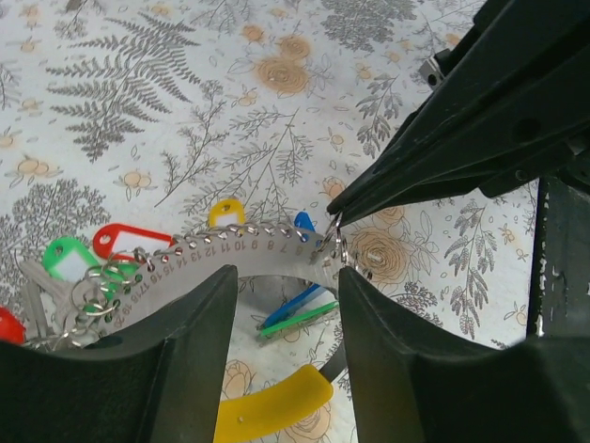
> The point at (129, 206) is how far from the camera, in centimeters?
Roughly 21.8 cm from the viewpoint.
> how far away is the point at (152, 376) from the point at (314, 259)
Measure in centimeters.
My estimate is 11.2 cm.
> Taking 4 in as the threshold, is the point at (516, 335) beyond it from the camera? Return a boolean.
True
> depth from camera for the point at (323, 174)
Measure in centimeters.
About 26.1 cm.
